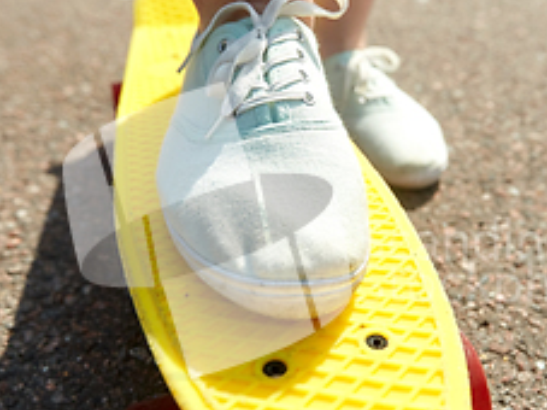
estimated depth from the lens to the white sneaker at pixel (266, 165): 17.7 inches.
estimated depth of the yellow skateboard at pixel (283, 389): 16.0 inches.
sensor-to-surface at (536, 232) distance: 26.0 inches.
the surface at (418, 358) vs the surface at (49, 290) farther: The surface at (49, 290).
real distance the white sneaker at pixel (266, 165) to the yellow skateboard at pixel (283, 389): 5.2 inches.
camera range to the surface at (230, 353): 16.5 inches.
